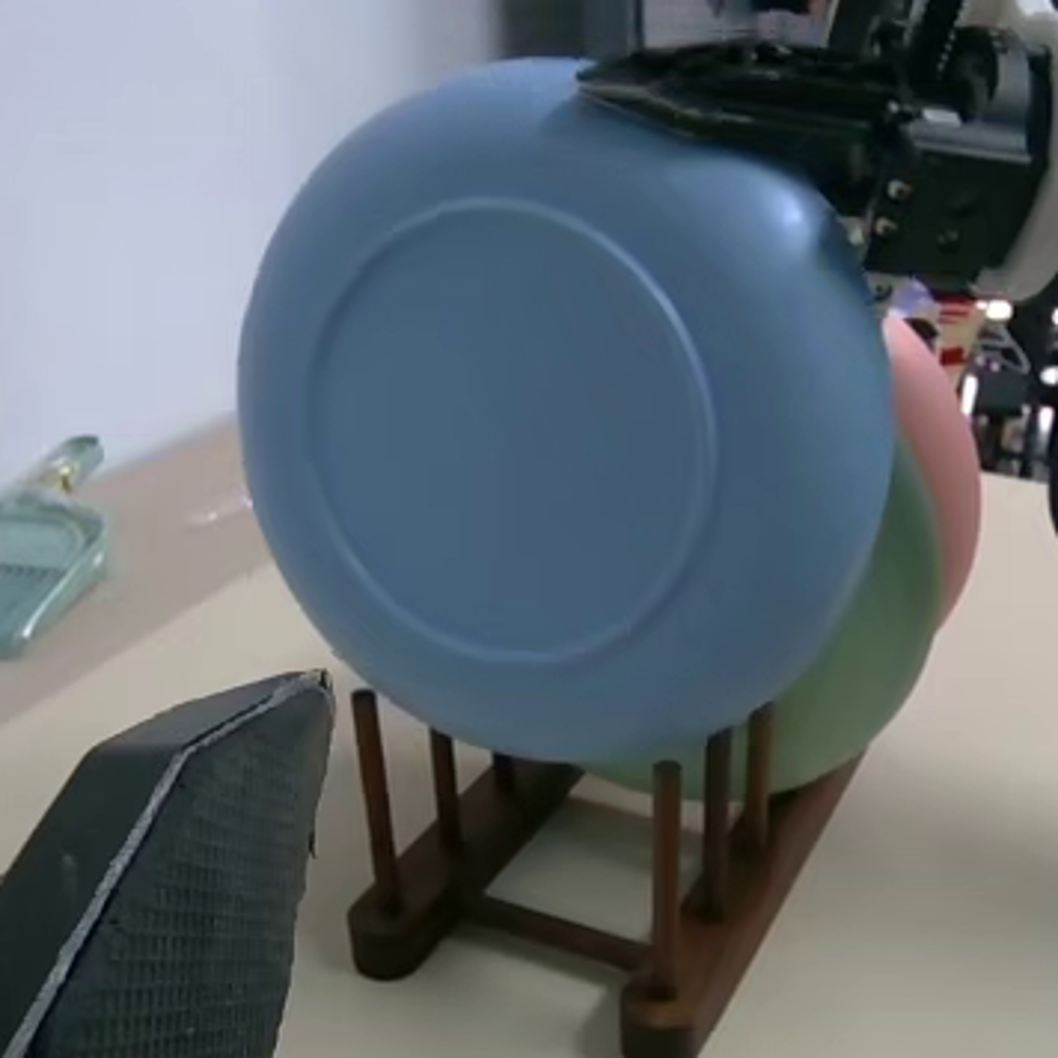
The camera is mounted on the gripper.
<question>For the blue plate at (x=563, y=378), is its width over 0.11 meters? Return a boolean.</question>
<answer>True</answer>
<question>For this image, determine the depth of the blue plate at (x=563, y=378). (Unit: meters)</question>
<answer>0.264 meters.</answer>
